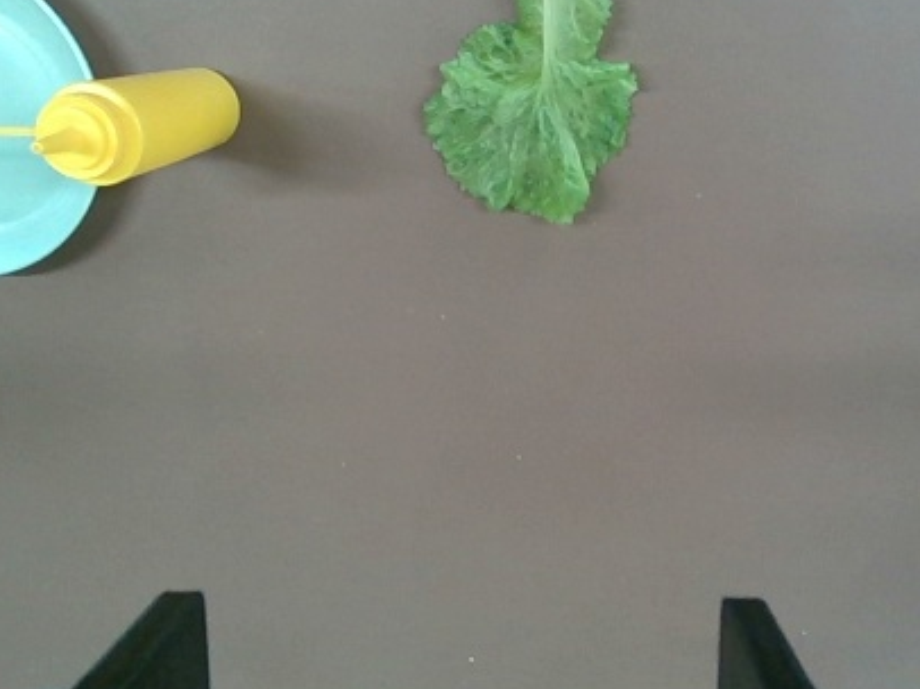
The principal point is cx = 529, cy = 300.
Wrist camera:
Using the camera's axis convention (x right, y down, z forward), give the vector in cm that goes from the gripper's fingertips to the leaf. (0.9, -16.8, 35.0)
Give me the position of the yellow squeeze bottle, taking the gripper's closed fingertip point as the reference, in cm along the camera axes (x right, y down, z forward). (-17.7, -13.8, 23.0)
